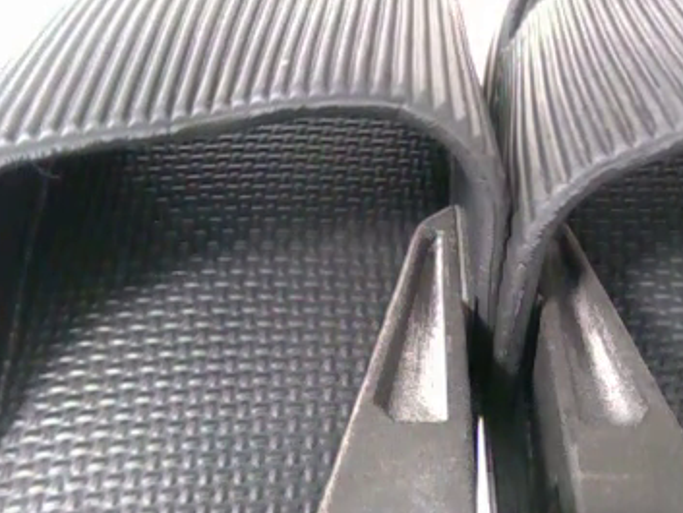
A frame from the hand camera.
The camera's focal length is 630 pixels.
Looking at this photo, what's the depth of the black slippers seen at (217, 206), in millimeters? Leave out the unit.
130
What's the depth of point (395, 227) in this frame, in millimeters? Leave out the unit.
124
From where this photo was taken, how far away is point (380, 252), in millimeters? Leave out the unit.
122
